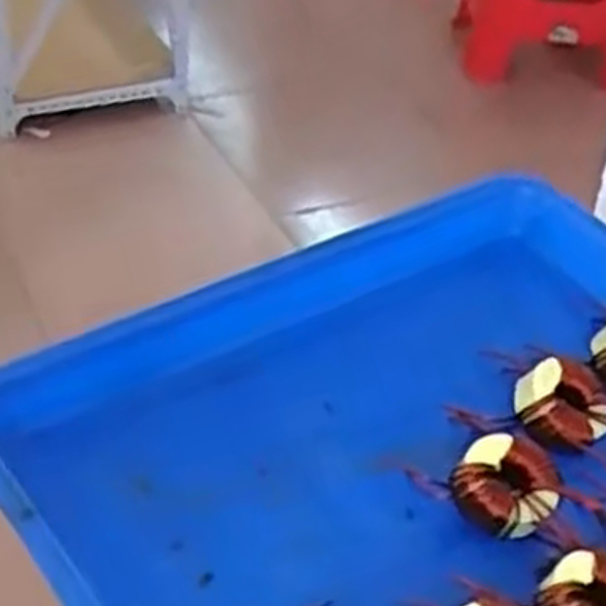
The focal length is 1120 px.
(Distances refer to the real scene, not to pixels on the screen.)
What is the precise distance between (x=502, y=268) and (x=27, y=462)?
0.853 ft

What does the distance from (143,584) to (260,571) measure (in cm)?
4.7

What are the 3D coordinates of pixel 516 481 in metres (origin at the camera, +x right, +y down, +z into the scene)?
(0.086, 0.073, 0.463)

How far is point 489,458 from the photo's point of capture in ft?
1.513

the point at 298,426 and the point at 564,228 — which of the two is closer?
the point at 298,426

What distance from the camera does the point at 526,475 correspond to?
46.3cm

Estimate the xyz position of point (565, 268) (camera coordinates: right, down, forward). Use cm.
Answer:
(13.3, -1.8, 58.4)

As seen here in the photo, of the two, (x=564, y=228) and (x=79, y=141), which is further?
(x=79, y=141)

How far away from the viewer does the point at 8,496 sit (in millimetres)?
424

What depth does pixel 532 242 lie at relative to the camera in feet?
1.943

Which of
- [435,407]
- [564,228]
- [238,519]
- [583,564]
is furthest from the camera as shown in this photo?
[564,228]

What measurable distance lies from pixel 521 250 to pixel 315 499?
19.4 centimetres

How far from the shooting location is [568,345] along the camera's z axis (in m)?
0.546

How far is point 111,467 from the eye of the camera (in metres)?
0.473

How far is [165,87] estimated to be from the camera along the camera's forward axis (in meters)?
2.855

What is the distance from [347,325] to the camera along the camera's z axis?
0.559 meters

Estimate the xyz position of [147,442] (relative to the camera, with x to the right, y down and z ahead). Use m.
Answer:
(-0.067, 0.061, 0.483)

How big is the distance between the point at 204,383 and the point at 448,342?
12.0cm

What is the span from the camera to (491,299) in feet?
1.861

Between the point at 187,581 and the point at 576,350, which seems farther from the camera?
the point at 576,350

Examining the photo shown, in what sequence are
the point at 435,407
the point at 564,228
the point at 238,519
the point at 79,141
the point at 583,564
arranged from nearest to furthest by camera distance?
the point at 583,564
the point at 238,519
the point at 435,407
the point at 564,228
the point at 79,141

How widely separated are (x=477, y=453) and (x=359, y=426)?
62 millimetres

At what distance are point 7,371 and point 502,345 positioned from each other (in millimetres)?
233
